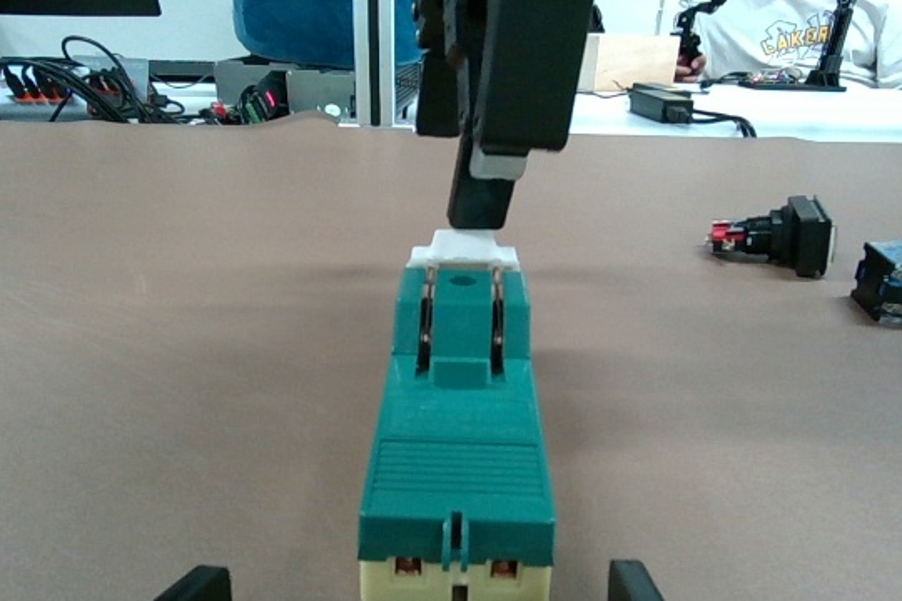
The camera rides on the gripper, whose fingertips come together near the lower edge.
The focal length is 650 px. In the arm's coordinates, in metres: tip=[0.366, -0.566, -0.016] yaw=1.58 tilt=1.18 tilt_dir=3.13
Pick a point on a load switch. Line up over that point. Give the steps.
Load switch: pixel (456, 443)
Going straight down, the gripper lands at: (417, 594)
Offset right in the picture ≈ 0.009 m
Offset up in the picture ≈ 0.013 m
Picture right, in the arm's axes = (cos(yaw), sin(yaw)) = (cos(1.58), sin(1.58)) = (-0.009, 1.000)
Picture up, in the arm's axes = (-sin(yaw), cos(yaw)) = (-1.000, -0.009)
Move = offset right · picture right + offset up · picture up = 0.009 · (-0.009, 1.000) + 0.013 · (-1.000, -0.009) = (-0.013, 0.009) m
New position = tip + move = (0.366, -0.566) + (-0.013, 0.009) = (0.353, -0.557) m
Length of the move = √((-0.013)² + 0.009²) = 0.016 m
Lined up before the move (within 0.02 m)? 0.016 < 0.02, so yes
